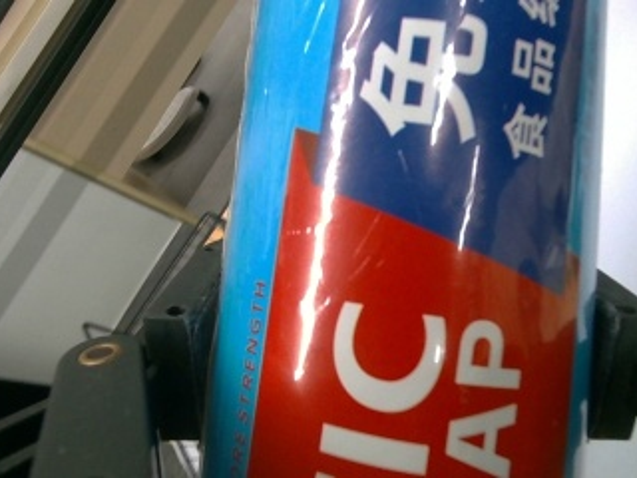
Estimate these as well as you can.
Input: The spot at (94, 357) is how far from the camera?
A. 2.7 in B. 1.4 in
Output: A.
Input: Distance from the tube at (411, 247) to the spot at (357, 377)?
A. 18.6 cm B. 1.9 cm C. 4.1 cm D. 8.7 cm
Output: B.
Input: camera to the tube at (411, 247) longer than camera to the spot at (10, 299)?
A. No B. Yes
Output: A.
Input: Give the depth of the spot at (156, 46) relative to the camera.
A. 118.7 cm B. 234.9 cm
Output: A.
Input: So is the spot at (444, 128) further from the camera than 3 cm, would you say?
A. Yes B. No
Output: A.
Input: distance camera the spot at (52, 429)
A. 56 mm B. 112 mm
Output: A.
